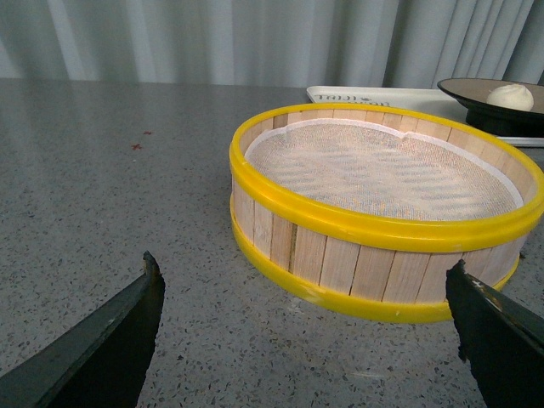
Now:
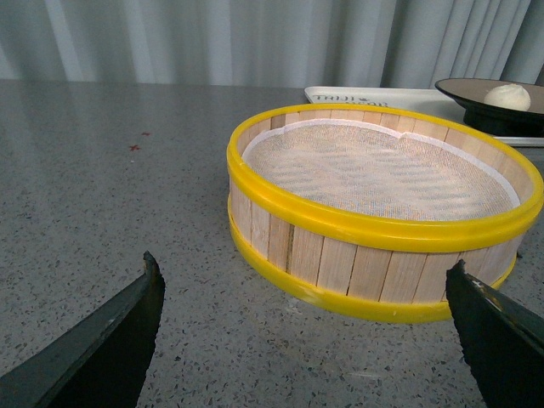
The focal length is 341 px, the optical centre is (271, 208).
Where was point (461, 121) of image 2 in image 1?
[464, 121]
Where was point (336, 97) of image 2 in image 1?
[338, 96]
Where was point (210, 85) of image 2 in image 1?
[212, 84]
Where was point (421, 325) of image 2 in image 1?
[423, 326]
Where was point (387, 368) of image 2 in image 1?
[389, 368]
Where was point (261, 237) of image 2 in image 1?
[263, 236]
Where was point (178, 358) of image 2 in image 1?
[180, 357]
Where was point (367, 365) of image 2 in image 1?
[370, 364]
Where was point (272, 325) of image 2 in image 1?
[274, 324]
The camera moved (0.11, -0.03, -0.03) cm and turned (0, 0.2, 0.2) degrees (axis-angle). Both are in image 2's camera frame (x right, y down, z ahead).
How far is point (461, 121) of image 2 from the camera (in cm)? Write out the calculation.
In image 1: (464, 121)
Lens distortion: small
With the camera's turn undone = (464, 121) rotated by (0, -0.2, -0.2) degrees = (462, 121)
Shift in x = 462 - 461 = 1 px, too small to triangulate
Depth ≈ 56.1 cm
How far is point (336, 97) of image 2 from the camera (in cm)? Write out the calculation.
In image 1: (338, 96)
Lens distortion: small
With the camera's turn undone = (338, 96) rotated by (0, -0.2, -0.2) degrees = (336, 96)
Shift in y = 96 - 97 = -1 px, too small to triangulate
Depth ≈ 64.9 cm
